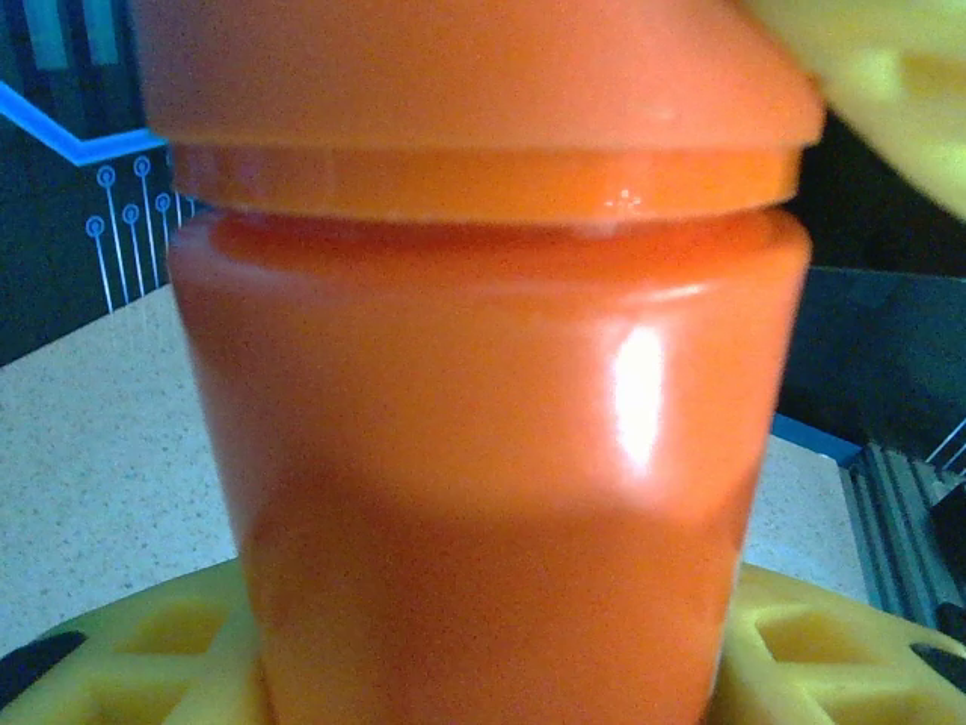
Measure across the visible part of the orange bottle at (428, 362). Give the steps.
Physical size ≈ 5.1 cm
Opposite edges: (195, 362), (782, 362)
Size in pixels = 782 - 195 = 587 px
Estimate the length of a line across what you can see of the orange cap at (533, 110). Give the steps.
Physical size ≈ 5.3 cm
Opposite edges: (148, 110), (820, 110)
Size in pixels = 820 - 148 = 672 px
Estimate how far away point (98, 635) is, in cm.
6.2
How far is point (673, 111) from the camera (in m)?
0.040
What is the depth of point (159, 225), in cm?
55.6
